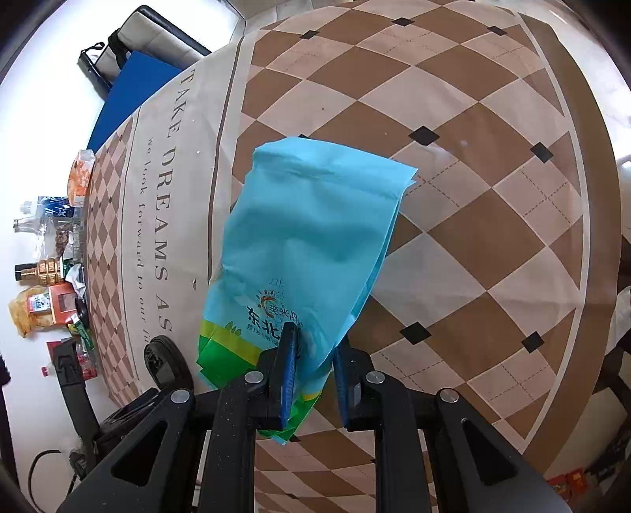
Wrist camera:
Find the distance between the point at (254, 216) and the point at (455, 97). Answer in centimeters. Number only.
16.1
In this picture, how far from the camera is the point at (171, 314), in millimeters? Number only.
251
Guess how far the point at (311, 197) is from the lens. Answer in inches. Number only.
4.5
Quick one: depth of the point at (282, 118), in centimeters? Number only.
17.2
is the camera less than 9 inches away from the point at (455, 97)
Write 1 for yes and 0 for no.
1
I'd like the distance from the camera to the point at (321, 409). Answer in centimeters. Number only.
17.9
